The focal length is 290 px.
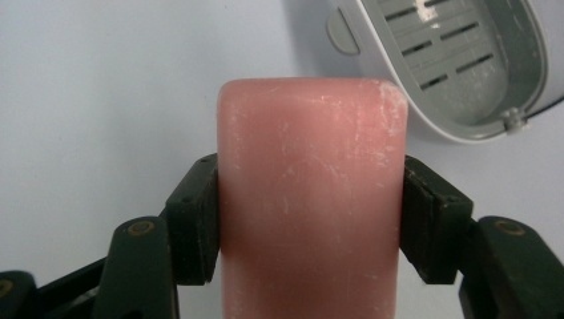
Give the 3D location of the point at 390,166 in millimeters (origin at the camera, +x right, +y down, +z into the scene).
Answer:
(28, 2, 76)

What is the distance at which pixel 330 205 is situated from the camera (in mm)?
75

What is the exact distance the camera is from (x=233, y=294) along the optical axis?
0.082m

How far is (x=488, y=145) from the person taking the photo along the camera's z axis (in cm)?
15.9

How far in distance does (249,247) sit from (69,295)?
4.1 centimetres

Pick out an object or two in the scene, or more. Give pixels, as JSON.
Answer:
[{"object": "box", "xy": [459, 60]}]

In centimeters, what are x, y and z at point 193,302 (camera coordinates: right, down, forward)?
(-4.8, 7.8, 15.6)

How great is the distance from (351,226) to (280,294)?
0.027m

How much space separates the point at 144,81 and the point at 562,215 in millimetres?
242

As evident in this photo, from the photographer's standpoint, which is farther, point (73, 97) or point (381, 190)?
point (73, 97)

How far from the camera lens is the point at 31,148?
156 millimetres

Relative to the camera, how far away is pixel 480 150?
6.26 inches

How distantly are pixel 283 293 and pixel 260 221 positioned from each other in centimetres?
2.1

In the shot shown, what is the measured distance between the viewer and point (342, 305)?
0.260 feet

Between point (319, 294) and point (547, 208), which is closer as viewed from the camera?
point (319, 294)

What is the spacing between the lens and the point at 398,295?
15.7cm

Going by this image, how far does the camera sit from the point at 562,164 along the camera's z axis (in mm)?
159

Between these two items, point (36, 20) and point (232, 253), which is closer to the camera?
point (232, 253)
